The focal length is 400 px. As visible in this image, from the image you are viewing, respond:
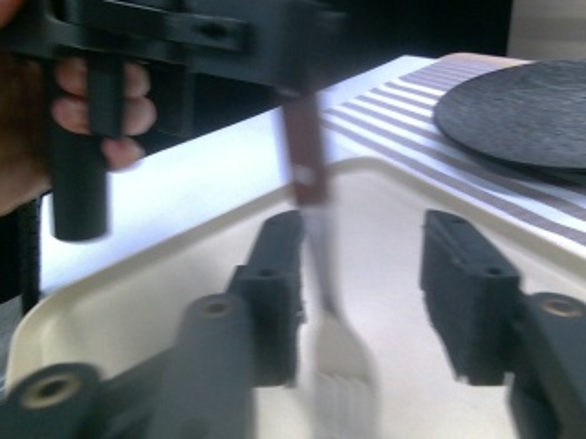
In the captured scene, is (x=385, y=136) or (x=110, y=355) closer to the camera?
(x=110, y=355)

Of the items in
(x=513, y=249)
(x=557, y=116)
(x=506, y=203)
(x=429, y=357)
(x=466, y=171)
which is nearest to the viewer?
(x=429, y=357)

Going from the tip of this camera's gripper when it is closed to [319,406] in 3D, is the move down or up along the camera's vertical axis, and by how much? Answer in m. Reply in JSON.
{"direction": "down", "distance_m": 0.074}

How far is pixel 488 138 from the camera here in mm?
297

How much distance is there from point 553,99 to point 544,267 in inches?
8.43

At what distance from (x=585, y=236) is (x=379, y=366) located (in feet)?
0.454

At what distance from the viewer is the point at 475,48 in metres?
1.085

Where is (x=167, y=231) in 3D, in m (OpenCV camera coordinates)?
(-0.096, 0.009, 0.318)

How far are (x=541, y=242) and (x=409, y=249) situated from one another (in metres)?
0.070

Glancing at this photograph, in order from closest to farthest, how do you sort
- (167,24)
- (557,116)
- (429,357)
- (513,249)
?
(167,24) → (429,357) → (513,249) → (557,116)

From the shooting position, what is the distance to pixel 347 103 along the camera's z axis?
453 millimetres

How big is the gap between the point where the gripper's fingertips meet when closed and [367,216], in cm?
16.0

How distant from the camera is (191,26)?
0.378 ft

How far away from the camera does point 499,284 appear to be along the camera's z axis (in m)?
0.061

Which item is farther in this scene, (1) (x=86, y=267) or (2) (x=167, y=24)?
(1) (x=86, y=267)

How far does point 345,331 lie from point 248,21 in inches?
5.73

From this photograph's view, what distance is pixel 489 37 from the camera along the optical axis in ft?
3.637

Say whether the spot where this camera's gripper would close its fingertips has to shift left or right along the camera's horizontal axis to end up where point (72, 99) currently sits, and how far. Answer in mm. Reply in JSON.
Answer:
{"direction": "left", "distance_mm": 108}

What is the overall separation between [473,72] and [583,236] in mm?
300

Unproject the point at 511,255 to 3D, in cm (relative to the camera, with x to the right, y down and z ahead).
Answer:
(11.9, 1.9, 20.7)

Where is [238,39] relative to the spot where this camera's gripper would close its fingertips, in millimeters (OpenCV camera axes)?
(-33, -56, -1)

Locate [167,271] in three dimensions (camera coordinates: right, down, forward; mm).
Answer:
(-81, 34, 269)

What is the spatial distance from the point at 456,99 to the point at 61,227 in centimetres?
32.1

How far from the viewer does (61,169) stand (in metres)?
0.190

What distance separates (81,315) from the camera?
0.255 metres

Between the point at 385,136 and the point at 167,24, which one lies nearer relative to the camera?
the point at 167,24

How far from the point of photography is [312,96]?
11.4 cm
